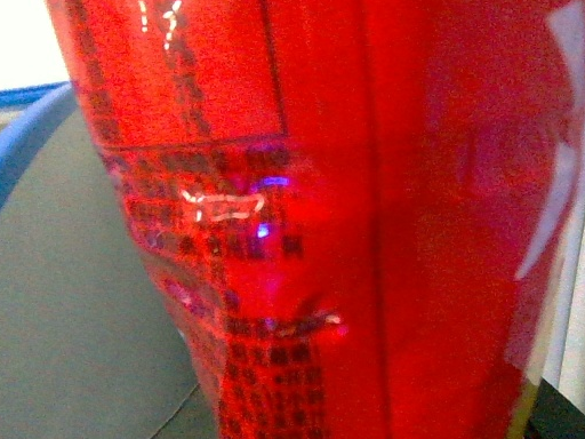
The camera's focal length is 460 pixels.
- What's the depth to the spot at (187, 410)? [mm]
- Looks like 75 millimetres.
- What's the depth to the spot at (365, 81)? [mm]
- Looks like 64 millimetres.
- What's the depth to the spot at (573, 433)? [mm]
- Looks like 65 millimetres.
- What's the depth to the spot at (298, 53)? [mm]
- Looks like 64 millimetres.
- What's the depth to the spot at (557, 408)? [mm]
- Looks like 70 millimetres.
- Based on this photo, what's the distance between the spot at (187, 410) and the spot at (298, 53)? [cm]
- Around 5.9 centimetres.
